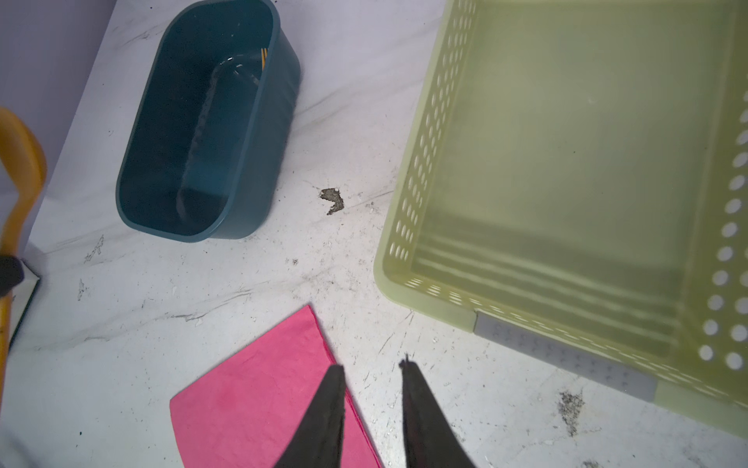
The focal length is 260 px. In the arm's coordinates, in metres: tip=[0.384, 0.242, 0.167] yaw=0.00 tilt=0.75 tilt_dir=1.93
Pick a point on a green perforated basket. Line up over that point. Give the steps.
Green perforated basket: pixel (398, 226)
Going straight down, the gripper lands at: (418, 325)
Error right in the picture ≈ -0.001 m
Error up in the picture ≈ 0.068 m
Picture right, in the arm's axes = (cos(yaw), sin(yaw)) = (cos(0.00), sin(0.00)) = (1.000, 0.000)
Picture up, in the arm's axes = (-sin(yaw), cos(yaw)) = (0.000, 1.000)
Move = error right · picture right + error up · picture up = -0.001 · (1.000, 0.000) + 0.068 · (0.000, 1.000) = (-0.001, 0.068) m
Target = tip + move = (0.384, 0.242) + (-0.001, 0.068) = (0.383, 0.310) m
Distance to move = √((-0.001)² + 0.068²) = 0.068 m
Lined up to begin with (within 0.02 m)? 0.068 ≥ 0.02, so no
